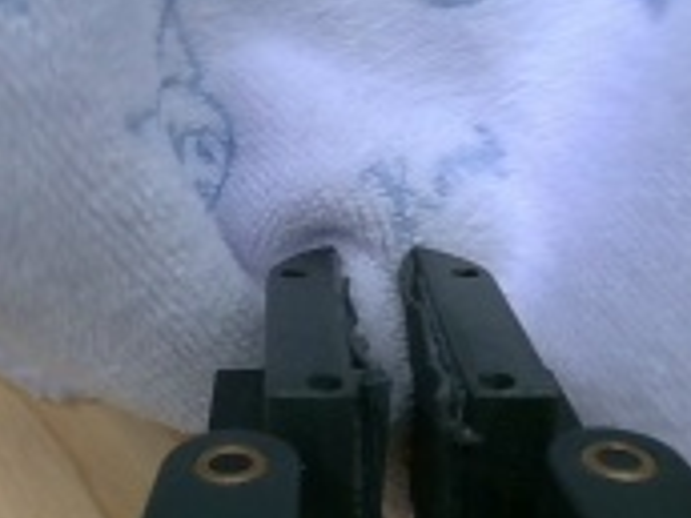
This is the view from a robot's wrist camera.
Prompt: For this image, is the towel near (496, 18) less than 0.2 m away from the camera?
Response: Yes.

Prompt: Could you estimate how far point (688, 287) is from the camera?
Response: 10.0 cm.

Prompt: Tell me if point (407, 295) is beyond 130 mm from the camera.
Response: No.

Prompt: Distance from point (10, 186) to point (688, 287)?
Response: 7.4 cm.

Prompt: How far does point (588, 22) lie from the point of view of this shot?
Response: 11.5 cm.

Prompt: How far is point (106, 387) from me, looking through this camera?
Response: 10.3 cm.

